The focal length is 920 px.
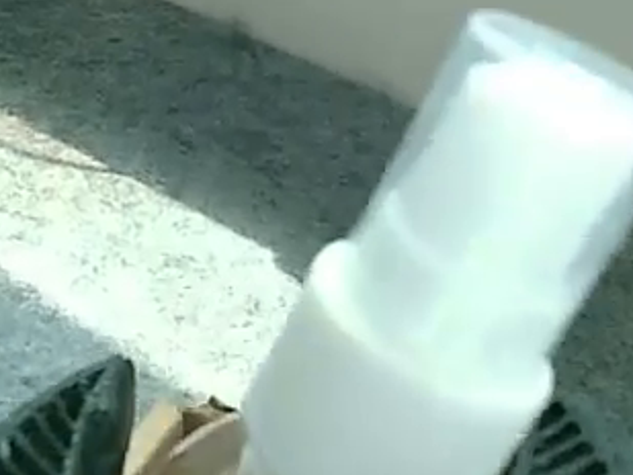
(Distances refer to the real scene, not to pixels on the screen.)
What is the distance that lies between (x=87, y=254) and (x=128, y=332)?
0.030 metres

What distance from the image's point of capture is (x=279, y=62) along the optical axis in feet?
1.140

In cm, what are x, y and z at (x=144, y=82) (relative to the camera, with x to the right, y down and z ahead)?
(-6.0, -5.4, 31.8)

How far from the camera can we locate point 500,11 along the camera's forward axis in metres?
0.315

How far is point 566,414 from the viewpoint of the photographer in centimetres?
11.0

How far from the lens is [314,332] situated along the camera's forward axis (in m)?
0.079

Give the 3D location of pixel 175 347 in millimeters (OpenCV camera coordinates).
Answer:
(-36, 28, 233)

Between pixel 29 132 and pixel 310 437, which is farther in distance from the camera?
pixel 29 132

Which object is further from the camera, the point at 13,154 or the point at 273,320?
the point at 13,154

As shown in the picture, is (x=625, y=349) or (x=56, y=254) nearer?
(x=56, y=254)

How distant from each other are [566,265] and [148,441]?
0.347 feet

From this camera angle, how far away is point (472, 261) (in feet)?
0.231

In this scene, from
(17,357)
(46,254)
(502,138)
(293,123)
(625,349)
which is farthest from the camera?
(293,123)

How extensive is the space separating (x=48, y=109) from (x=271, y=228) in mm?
86

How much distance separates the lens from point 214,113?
1.027 feet

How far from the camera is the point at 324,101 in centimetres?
33.4

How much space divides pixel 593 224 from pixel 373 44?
0.916ft

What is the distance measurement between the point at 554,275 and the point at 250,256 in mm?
196

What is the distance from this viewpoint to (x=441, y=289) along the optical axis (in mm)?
72

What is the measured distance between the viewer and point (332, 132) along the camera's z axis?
320 mm

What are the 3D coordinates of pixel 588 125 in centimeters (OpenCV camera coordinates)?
(1.9, -0.8, 6.6)

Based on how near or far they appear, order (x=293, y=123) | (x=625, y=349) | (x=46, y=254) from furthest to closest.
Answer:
(x=293, y=123)
(x=625, y=349)
(x=46, y=254)

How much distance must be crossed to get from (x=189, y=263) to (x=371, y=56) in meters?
0.127
